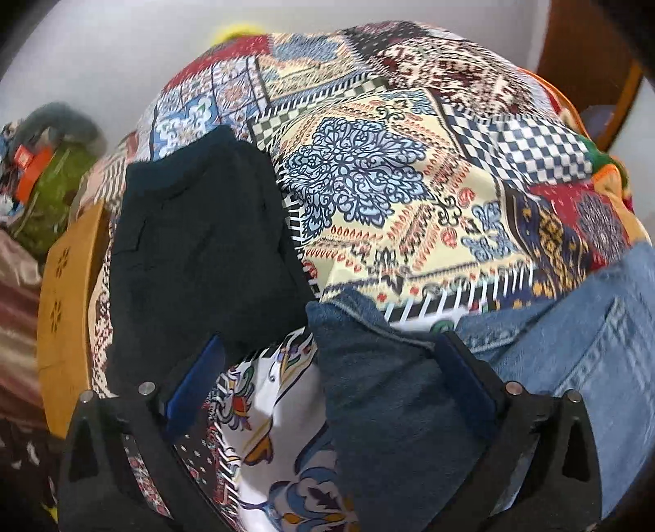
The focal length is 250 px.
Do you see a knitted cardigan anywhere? Nope
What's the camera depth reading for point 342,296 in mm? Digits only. 119
